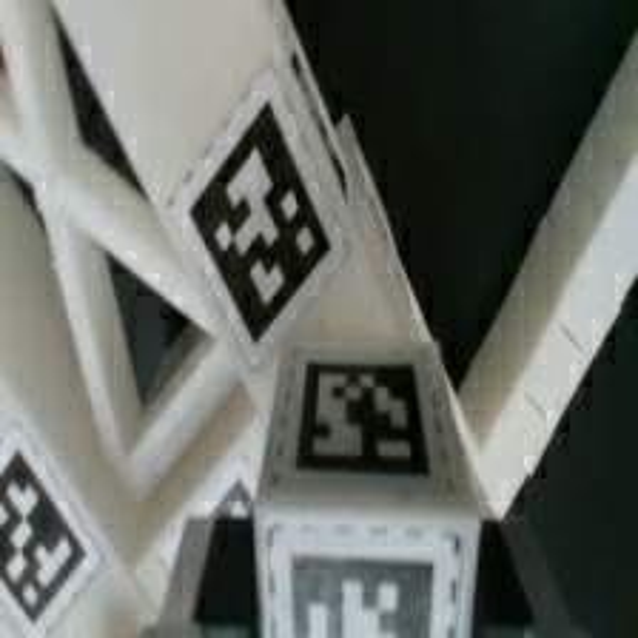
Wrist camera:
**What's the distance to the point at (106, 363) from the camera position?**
10.0cm

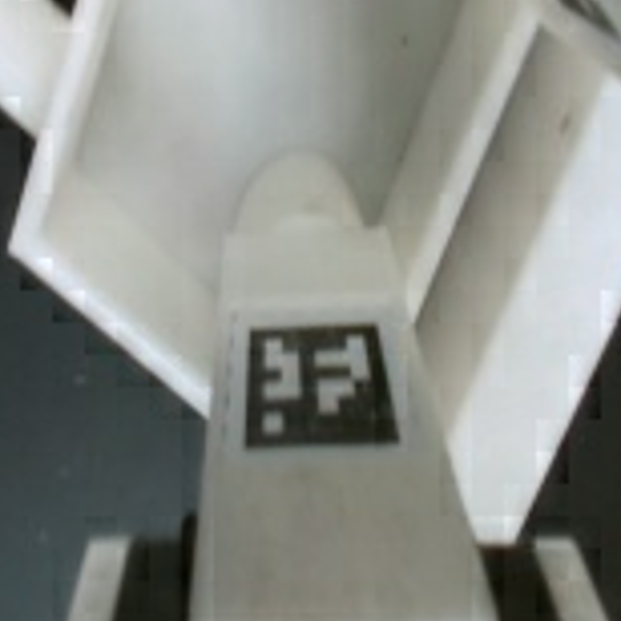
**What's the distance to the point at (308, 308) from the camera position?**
9.2cm

